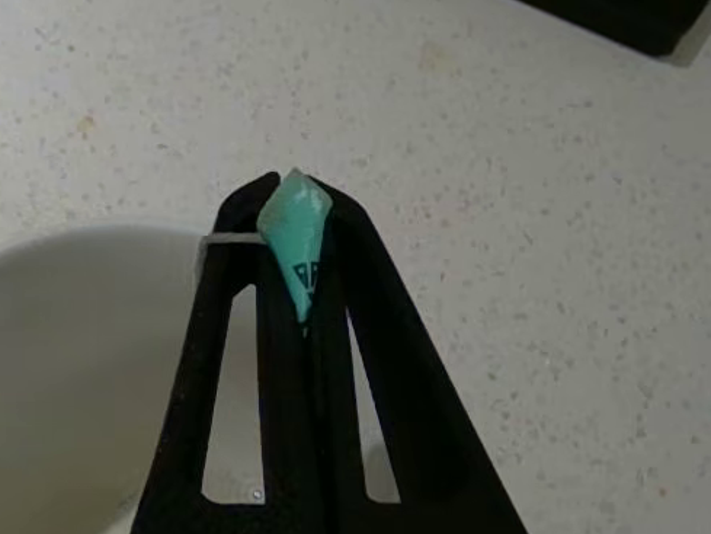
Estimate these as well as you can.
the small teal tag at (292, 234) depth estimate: 0.106 m
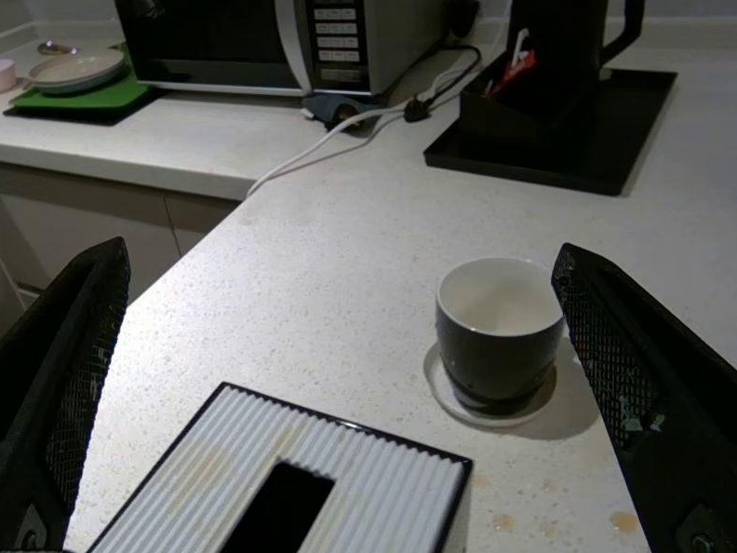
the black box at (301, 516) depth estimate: 0.252 m
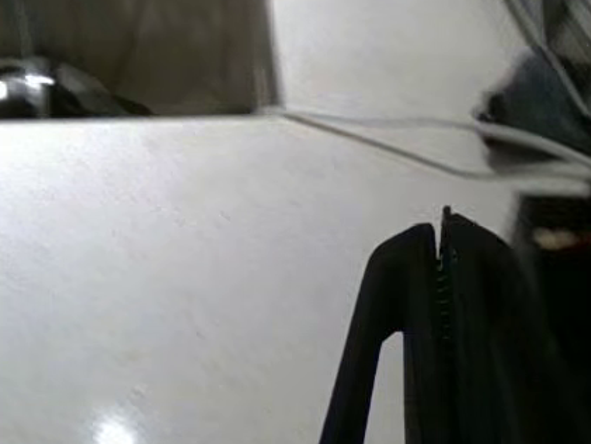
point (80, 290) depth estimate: 0.580 m
